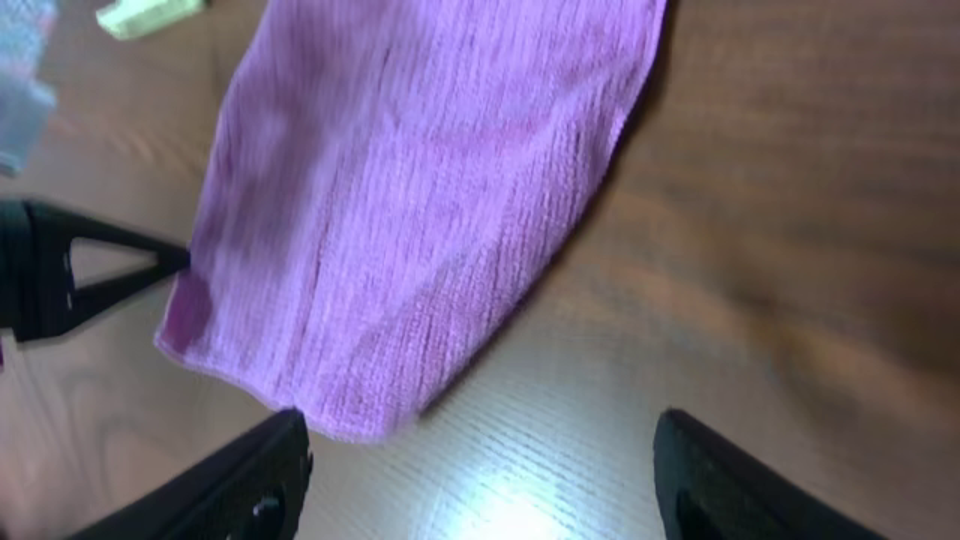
Prompt: Distance and direction, both horizontal and vertical, from the gripper's aim to the cloth at 425,113? Tell me briefly.
Response: 2.6 centimetres to the left and 4.0 centimetres up, then it's aligned.

Prompt: Camera distance of the cloth at 425,113? Tell me briefly.
Response: Roughly 24.3 centimetres from the viewpoint.

